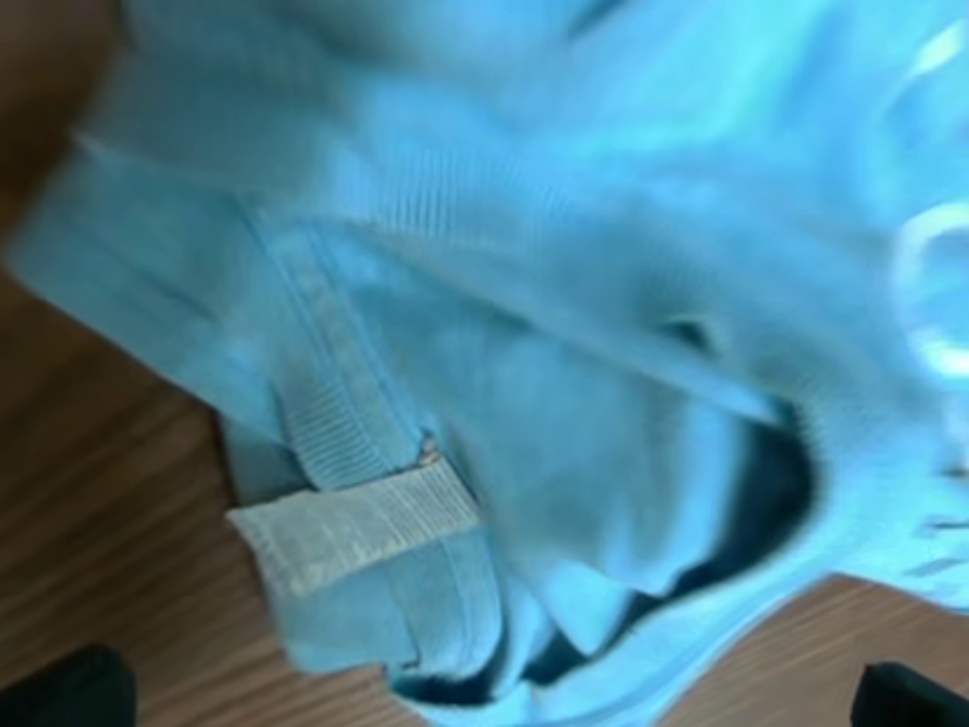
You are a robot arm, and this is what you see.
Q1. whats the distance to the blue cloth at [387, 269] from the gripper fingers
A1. About 3.8 inches.

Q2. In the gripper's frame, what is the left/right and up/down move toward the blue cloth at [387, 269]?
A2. 0.9 inches left, then 1.2 inches up.

